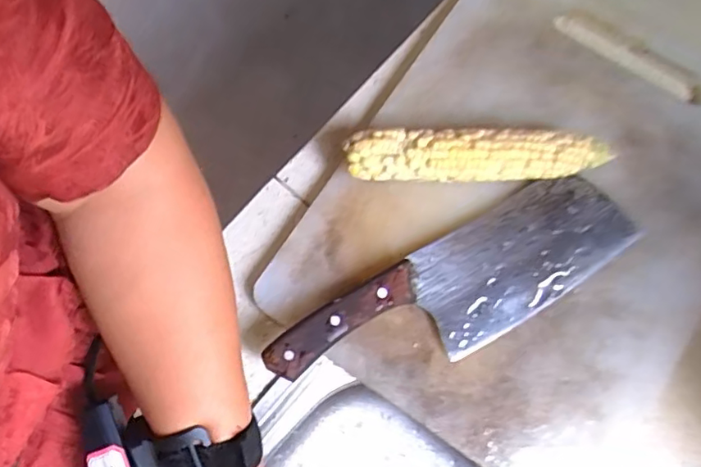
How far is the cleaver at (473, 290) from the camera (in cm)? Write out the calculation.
Edge pixels: (288, 379), (601, 192)
Real size ≈ 27.5 cm
Apparent size = √((601 - 288)² + (379 - 192)²) = 365 px
Focal length ≈ 570 px
Depth = focal length · real size / apparent size = 570 · 27.5 / 365 = 42.9 cm
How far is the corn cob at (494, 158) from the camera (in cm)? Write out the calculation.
Edge pixels: (344, 155), (614, 155)
Real size ≈ 21.0 cm
Apparent size = 614 - 344 = 270 px
Depth = focal length · real size / apparent size = 570 · 21.0 / 270 = 44.3 cm
